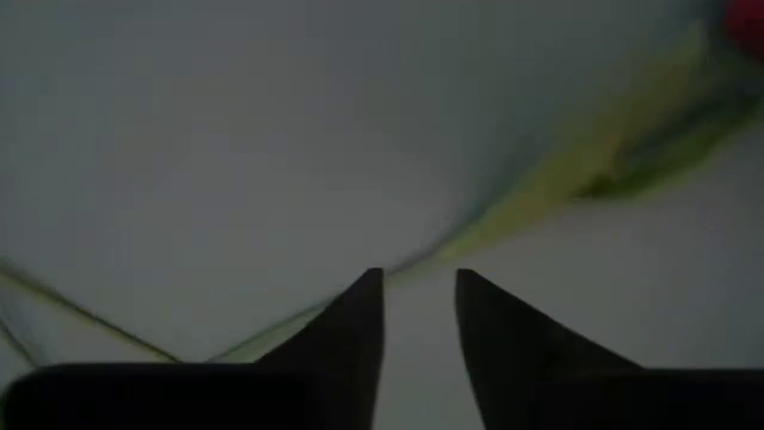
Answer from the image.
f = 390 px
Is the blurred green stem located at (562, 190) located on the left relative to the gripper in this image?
nope
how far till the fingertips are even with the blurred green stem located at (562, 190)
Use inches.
1.7 in
